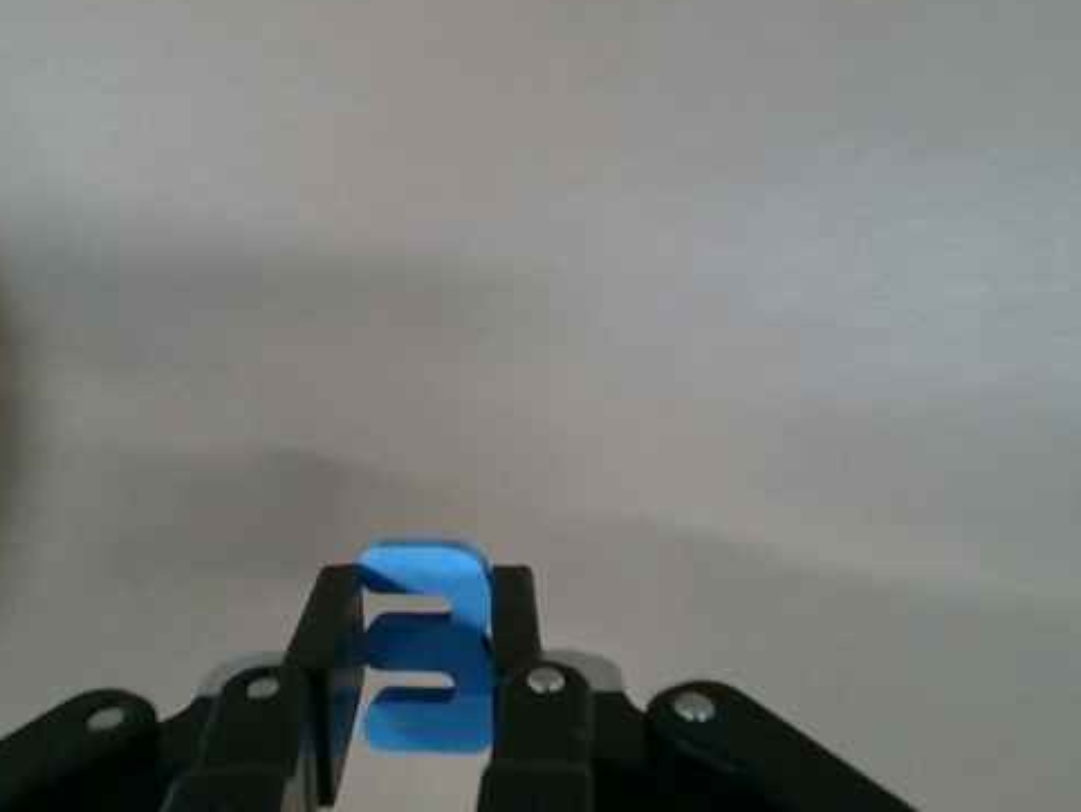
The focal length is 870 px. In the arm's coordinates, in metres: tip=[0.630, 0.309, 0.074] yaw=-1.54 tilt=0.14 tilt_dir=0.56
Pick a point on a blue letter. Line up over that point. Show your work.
Blue letter: at (427, 649)
Where the gripper would land: (425, 611)
Gap right in the image ~ 0.003 m
Gap up in the image ~ -0.001 m
Image right, in the arm's axes = (cos(yaw), sin(yaw)) = (cos(-1.54), sin(-1.54)) = (0.031, -1.000)
Image up, in the arm's axes = (-sin(yaw), cos(yaw)) = (1.000, 0.031)
Move = gap right * image right + gap up * image up = 0.003 * (0.031, -1.000) + (-0.001) * (1.000, 0.031) = (-0.001, -0.003) m
Goal = tip + move = (0.630, 0.309) + (-0.001, -0.003) = (0.629, 0.306) m
Distance to move = sqrt((-0.001)**2 + (-0.003)**2) = 0.003 m
Lined up already (within 0.02 m)? 0.003 < 0.02, so yes
